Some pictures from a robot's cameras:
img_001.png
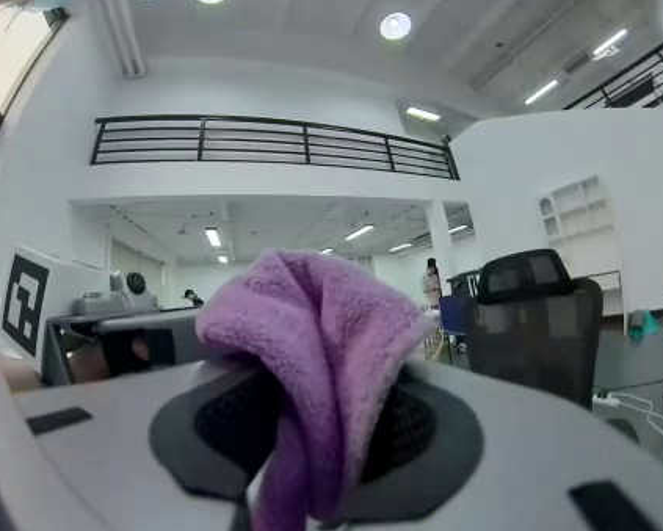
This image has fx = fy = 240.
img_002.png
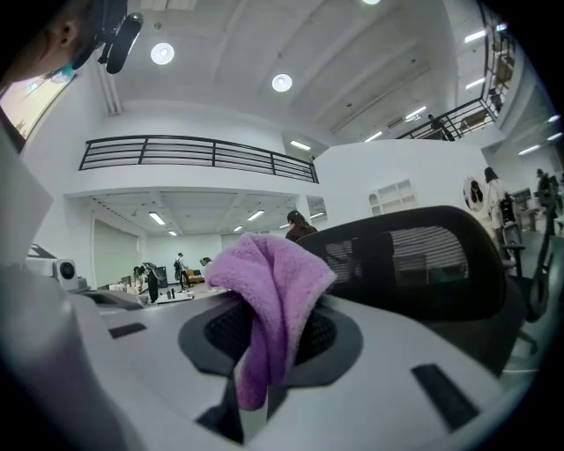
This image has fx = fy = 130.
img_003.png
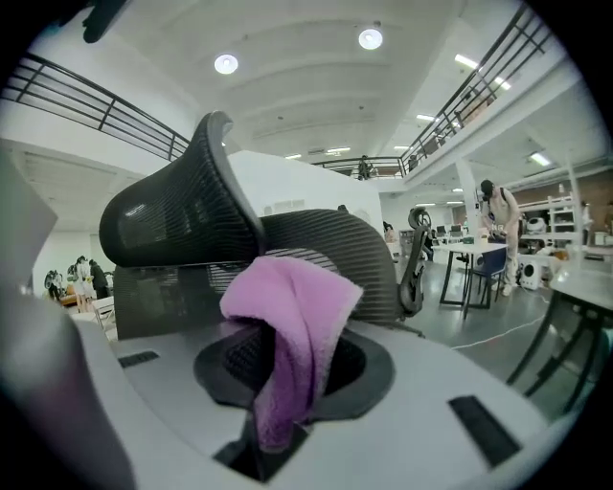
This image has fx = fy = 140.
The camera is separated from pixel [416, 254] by 2.6 ft.
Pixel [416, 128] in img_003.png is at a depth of 13.2 ft.
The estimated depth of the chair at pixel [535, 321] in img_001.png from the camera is 2.2 ft.
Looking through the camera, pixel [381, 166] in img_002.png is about 7.3 ft away.
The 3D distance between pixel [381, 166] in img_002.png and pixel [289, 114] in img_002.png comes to 11.8 ft.
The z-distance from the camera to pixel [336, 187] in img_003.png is 9.7 ft.
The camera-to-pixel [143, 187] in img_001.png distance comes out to 7.1 ft.
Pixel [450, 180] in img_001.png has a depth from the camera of 12.5 ft.
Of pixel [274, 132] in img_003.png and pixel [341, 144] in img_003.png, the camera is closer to pixel [274, 132] in img_003.png.
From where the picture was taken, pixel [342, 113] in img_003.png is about 14.0 ft away.
